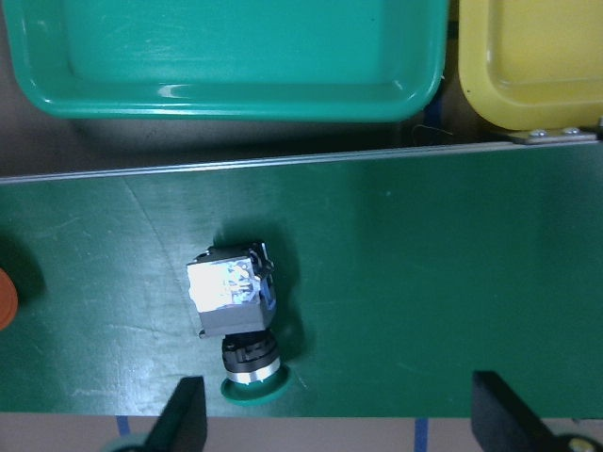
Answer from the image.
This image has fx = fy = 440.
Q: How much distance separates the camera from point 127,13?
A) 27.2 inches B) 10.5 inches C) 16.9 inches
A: B
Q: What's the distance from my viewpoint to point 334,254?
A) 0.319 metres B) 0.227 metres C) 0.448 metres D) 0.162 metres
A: B
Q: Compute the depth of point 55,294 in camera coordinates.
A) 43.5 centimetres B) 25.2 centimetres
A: B
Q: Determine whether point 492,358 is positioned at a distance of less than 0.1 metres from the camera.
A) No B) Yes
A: A
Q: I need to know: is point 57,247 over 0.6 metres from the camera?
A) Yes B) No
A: B
